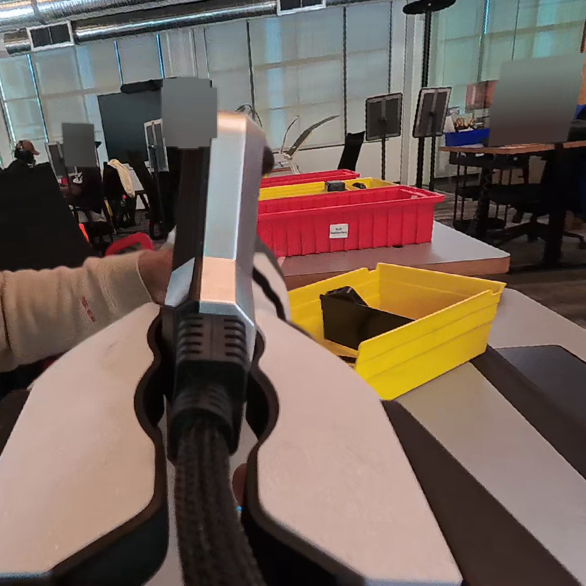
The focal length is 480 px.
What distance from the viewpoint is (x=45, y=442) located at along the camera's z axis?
7.4 cm

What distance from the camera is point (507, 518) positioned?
7.5 centimetres

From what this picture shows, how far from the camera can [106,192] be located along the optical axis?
4.594 m

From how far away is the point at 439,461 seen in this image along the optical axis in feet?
0.275

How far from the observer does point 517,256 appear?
3937mm

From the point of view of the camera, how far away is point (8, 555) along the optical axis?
5.5 centimetres

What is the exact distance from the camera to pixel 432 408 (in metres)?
0.601

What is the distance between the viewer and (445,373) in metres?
0.687

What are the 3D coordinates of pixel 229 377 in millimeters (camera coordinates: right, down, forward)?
(-13, 17, 91)

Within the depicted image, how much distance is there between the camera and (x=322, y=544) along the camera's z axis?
66 mm
